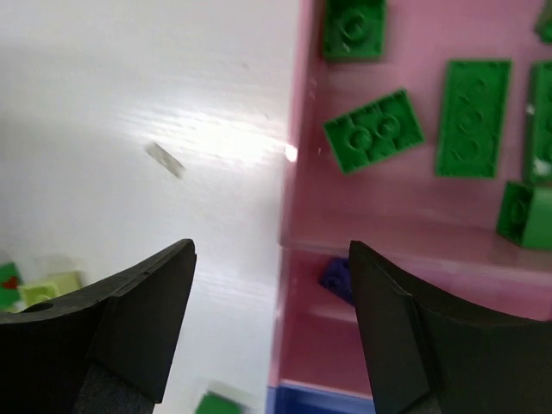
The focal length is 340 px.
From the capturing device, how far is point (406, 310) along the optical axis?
0.078m

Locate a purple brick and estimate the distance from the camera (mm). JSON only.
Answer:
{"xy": [336, 276], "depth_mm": 214}

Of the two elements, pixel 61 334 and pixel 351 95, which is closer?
pixel 61 334

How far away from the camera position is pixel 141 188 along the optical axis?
0.788ft

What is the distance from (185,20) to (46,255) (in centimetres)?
20.8

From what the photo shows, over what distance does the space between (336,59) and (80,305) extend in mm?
180

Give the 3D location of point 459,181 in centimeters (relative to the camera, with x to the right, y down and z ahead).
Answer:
(10.7, -1.4, 20.5)

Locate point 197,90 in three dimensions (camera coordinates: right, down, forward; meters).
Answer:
(-0.057, -0.075, 0.220)

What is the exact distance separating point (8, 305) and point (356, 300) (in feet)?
0.904

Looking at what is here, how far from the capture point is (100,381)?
7.5 cm

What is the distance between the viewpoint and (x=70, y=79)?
232 mm

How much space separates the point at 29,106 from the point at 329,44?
0.710 ft

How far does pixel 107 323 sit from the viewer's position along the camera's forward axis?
7.8 centimetres

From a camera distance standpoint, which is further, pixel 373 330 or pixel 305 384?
pixel 305 384

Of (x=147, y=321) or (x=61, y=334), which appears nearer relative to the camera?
(x=61, y=334)

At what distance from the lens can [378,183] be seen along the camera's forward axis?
8.37 inches

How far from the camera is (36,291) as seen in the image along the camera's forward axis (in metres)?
0.246

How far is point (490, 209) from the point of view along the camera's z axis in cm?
20.5
